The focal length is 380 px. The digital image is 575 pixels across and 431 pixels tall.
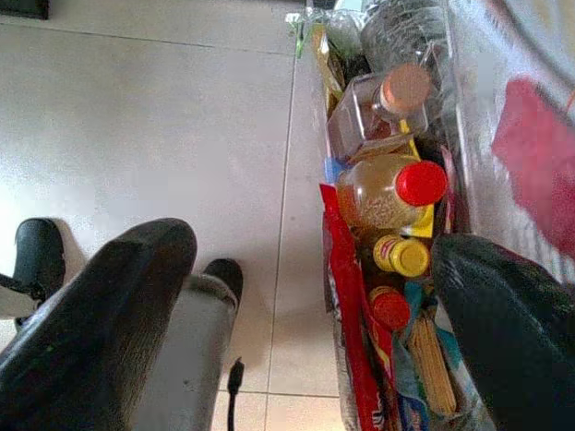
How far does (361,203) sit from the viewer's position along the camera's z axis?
0.341m

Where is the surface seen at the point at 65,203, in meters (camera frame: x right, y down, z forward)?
(-0.379, -0.021, 0.633)

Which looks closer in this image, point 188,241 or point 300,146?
point 188,241

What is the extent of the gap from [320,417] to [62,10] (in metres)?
0.832

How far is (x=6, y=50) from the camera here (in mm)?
618

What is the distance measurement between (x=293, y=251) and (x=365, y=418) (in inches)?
14.01

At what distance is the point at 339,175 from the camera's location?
0.399 metres

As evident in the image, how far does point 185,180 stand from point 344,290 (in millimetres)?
397

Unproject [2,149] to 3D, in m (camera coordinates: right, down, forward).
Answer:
(-0.479, -0.112, 0.623)

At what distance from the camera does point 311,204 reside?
2.170 feet

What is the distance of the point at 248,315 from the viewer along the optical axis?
2.159 ft

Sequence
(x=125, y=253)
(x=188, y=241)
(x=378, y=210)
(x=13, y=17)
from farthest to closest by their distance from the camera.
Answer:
(x=13, y=17) > (x=378, y=210) > (x=188, y=241) > (x=125, y=253)

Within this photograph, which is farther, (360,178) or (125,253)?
(360,178)

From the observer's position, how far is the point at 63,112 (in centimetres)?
62.7

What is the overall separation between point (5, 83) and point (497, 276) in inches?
30.85

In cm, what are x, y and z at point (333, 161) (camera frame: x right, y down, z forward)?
(5.2, -6.0, 42.0)

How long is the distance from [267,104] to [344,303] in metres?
0.419

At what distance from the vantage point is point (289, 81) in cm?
65.3

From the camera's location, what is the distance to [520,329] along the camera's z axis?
6.8cm

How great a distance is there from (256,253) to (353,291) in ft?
1.082

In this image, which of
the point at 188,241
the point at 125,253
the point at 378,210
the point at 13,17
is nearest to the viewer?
the point at 125,253

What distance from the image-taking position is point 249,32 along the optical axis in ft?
2.122
